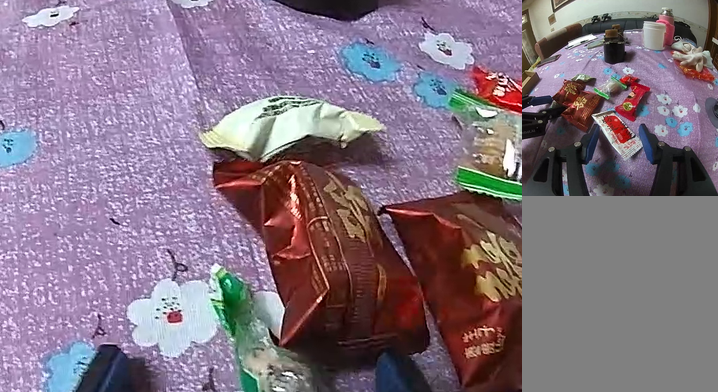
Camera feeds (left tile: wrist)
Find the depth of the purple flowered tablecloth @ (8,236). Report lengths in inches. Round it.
6
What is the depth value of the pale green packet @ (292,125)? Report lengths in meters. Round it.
0.15
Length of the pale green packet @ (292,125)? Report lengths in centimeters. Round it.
5
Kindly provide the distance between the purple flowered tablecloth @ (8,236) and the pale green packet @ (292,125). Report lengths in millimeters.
97
